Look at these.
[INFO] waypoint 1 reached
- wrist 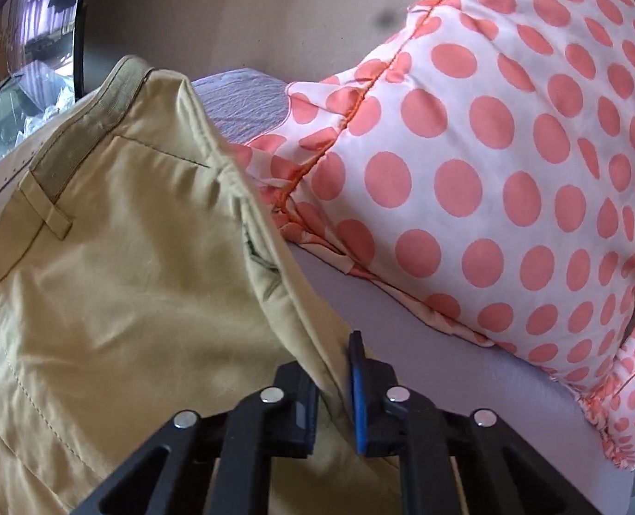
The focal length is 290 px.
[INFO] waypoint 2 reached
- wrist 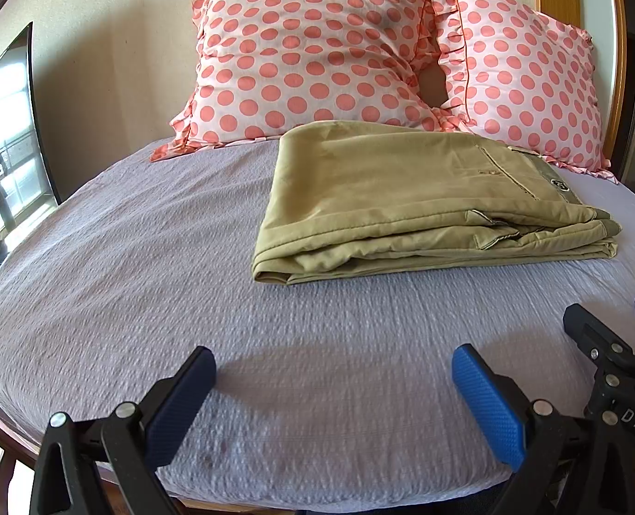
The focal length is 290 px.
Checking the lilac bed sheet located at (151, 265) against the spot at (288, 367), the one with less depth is the spot at (288, 367).
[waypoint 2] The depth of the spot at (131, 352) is 11.6 cm.
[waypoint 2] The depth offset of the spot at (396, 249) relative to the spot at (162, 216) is -7.9 cm.
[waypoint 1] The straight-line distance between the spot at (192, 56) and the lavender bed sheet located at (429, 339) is 52.2 cm.
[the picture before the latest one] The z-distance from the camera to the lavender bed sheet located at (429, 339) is 16.7 cm.
